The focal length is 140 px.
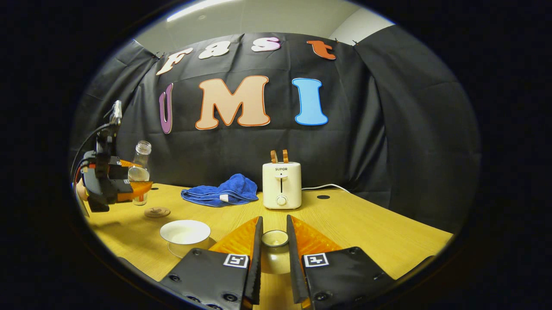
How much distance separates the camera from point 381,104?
1.865ft

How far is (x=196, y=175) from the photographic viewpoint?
69.2cm

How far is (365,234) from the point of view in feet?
0.72

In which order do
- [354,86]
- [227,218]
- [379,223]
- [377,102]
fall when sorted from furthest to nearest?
[354,86] > [377,102] > [227,218] > [379,223]

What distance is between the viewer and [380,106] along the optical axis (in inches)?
22.47

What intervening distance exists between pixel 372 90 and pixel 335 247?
92.4 centimetres

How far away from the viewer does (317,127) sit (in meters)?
0.66

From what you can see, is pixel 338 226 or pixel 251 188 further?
pixel 251 188

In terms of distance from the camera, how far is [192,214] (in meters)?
0.36

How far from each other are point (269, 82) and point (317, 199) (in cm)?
70.4

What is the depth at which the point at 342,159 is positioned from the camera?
0.66 metres

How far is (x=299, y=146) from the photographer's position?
2.215ft

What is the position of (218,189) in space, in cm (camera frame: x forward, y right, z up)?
(61.1, -28.1, -17.2)

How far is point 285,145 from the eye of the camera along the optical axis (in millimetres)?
683

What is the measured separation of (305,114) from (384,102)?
0.48 meters

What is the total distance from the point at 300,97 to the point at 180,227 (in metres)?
0.76

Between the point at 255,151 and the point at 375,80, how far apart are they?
0.91m

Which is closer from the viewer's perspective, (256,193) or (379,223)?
(379,223)

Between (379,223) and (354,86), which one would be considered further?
(354,86)

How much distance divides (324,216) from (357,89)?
2.547ft

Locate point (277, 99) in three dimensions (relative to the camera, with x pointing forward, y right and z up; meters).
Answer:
(0.657, 0.005, 0.344)

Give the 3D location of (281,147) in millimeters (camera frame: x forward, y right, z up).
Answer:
(685, 26, 61)

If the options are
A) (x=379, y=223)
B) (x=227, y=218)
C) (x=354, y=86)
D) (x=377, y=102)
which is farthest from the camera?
(x=354, y=86)
